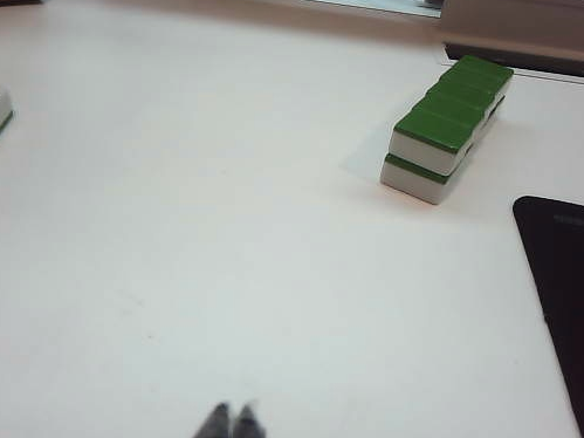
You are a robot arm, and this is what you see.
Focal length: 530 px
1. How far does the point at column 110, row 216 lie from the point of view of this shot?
That's 30.9 centimetres.
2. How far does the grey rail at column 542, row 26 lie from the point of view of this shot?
That's 62.3 centimetres.
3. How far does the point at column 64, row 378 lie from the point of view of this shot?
That's 22.5 centimetres.
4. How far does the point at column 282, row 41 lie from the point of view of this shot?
That's 55.6 centimetres.
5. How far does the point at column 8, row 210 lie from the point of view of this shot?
That's 30.3 centimetres.
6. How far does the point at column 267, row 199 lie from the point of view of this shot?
That's 34.0 centimetres.
